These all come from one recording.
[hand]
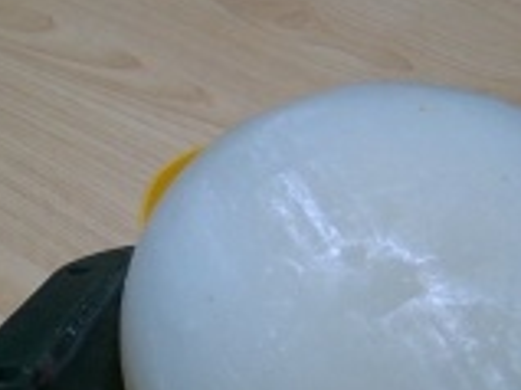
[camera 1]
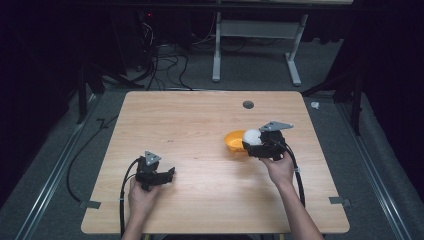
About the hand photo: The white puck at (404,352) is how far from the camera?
0.069 m.
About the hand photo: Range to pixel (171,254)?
0.080 m.
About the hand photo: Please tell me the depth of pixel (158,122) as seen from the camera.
0.284 m.
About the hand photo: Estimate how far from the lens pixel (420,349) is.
0.069 m.
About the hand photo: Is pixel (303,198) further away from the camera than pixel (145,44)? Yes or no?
No.
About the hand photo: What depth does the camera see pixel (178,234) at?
0.081 m.
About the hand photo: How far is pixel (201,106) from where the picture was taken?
0.288 m.
